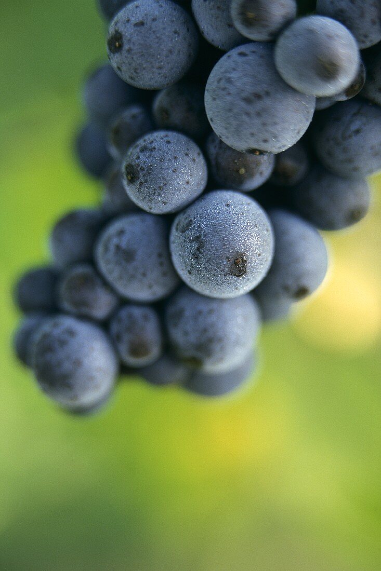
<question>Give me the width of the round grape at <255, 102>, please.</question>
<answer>0.6 inches</answer>
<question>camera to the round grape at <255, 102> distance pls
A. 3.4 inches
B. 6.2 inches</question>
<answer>A</answer>
